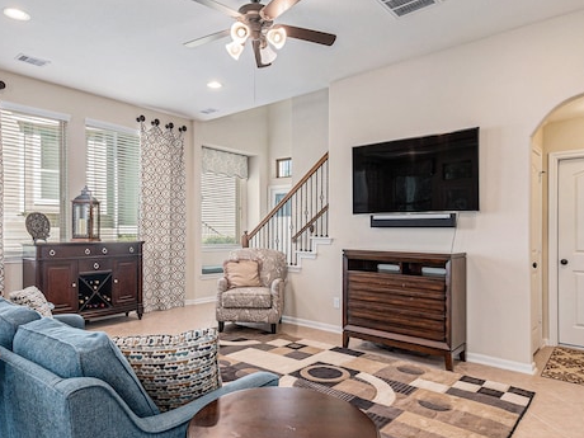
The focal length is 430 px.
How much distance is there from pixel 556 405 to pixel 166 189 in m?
5.14

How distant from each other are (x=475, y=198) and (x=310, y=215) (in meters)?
2.42

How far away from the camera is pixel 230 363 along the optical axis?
3.68m

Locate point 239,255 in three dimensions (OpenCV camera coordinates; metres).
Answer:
(-0.68, 0.47, 5.34)

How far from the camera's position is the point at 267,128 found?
338 inches

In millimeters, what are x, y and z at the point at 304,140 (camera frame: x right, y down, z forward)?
(180, -1279, 6969)

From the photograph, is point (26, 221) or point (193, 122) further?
point (193, 122)

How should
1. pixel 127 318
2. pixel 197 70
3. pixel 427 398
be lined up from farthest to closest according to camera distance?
pixel 127 318 > pixel 197 70 > pixel 427 398

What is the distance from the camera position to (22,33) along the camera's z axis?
3.65m

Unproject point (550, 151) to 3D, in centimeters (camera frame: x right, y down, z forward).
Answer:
(270, -71, 472)

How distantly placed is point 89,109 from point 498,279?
5.09m

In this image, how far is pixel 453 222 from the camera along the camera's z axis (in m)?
4.11

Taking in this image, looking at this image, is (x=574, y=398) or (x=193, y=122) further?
(x=193, y=122)

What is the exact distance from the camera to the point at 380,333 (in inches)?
160

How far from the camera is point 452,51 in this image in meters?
4.17

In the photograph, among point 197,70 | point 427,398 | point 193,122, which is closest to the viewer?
point 427,398

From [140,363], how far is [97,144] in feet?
16.1

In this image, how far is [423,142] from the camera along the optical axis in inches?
165

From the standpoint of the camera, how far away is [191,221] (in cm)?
663

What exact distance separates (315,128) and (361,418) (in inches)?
228

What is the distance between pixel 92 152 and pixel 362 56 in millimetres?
3654

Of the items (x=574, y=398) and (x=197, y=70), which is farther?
(x=197, y=70)

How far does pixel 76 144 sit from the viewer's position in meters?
5.25
